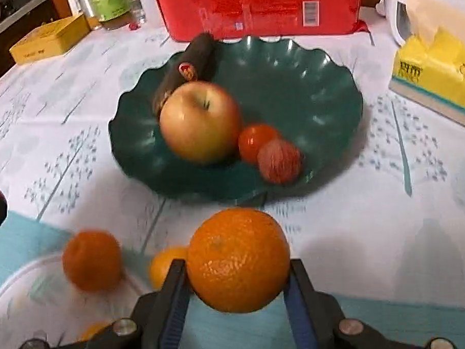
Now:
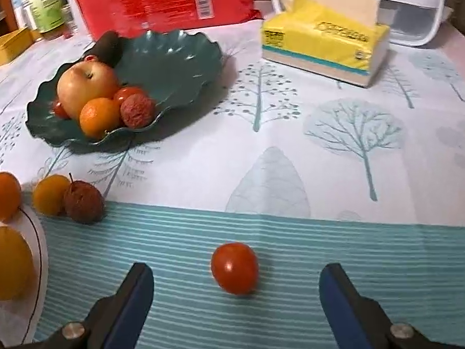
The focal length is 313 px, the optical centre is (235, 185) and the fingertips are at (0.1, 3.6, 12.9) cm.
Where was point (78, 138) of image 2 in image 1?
[201, 192]
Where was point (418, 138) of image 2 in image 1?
out of view
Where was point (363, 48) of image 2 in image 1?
out of view
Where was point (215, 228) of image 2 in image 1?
[386, 320]
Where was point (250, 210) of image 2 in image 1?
[417, 298]
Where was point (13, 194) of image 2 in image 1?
[113, 259]
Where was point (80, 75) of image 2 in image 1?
[193, 104]
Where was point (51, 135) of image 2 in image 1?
[152, 174]
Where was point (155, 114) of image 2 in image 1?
[303, 169]
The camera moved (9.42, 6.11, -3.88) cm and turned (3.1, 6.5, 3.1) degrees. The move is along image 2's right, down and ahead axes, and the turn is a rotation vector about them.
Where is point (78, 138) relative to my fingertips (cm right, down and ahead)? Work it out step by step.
Same point in image 1: (201, 192)
Lens distortion: too large to triangulate
Depth by eye ≈ 27.3 cm
Right of the camera ≈ -15.2 cm
Down from the camera ≈ -4.6 cm
From the fingertips = (right, down, depth) - fingertips = (-15.2, -4.6, 27.3) - (0.1, 3.6, 12.9) = (-15.3, -8.2, 14.4) cm
Between the fingers? no
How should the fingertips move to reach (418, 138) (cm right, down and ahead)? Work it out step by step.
Same point in image 1: out of view, so can't triangulate
Depth by eye ≈ 25.1 cm
Right of the camera ≈ 16.9 cm
Down from the camera ≈ -4.4 cm
From the fingertips = (right, down, depth) - fingertips = (16.9, -4.4, 25.1) - (0.1, 3.6, 12.9) = (16.8, -8.0, 12.2) cm
Between the fingers? no
